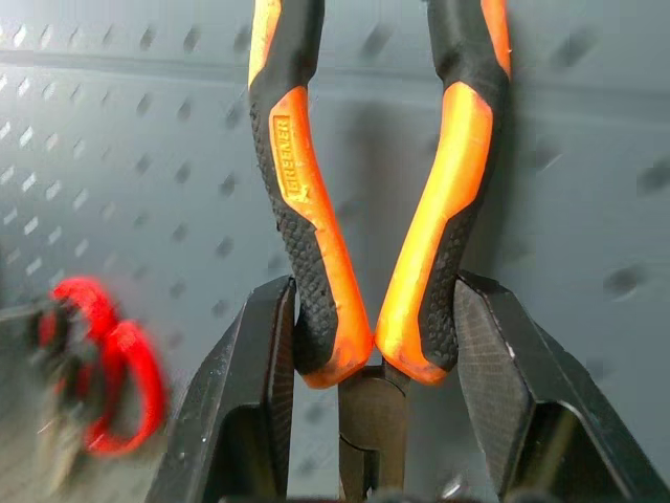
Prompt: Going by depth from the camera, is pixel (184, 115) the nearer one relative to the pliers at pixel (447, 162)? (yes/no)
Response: No

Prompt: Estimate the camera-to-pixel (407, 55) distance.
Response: I'd estimate 10.7 cm.

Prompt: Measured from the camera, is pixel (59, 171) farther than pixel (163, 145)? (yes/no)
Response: Yes

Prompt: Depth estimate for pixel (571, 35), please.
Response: Pixel (571, 35) sits about 9.1 cm away.

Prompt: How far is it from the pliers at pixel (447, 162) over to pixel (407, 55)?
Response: It comes to 4.5 cm.

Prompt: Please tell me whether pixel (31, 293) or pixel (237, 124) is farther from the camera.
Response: Looks like pixel (31, 293).

